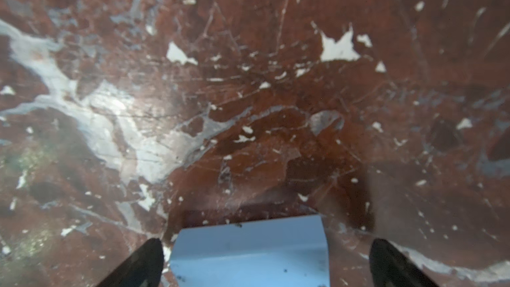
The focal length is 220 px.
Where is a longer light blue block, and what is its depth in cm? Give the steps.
Pixel: (264, 261)
Edge pixels: (170, 268), (328, 255)
Apparent size = sqrt((328 - 170)^2 + (268 - 255)^2) = 159 px
Real size ≈ 6.0 cm
Depth = focal length * real size / apparent size = 220 * 6.0 / 159 = 8.3 cm
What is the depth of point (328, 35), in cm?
6.7
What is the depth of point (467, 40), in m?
0.067
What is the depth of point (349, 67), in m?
0.071
